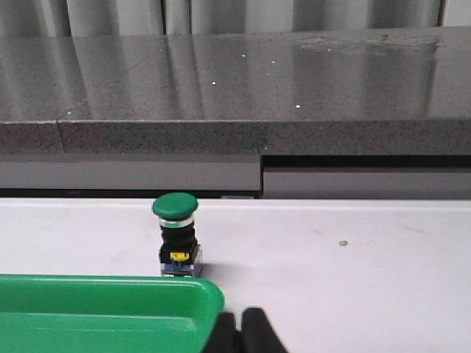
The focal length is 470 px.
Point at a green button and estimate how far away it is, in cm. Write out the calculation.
Position in the image: (176, 205)
Opposite edges: (152, 206), (197, 206)
Size in pixels = 197 - 152 = 45 px
Actual size ≈ 3.7 cm
Distance from the camera = focal length × actual size / size in pixels = 470 × 3.7 / 45 = 38.6 cm
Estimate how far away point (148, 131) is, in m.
0.516
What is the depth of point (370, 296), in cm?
39.5
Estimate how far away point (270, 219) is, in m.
0.511
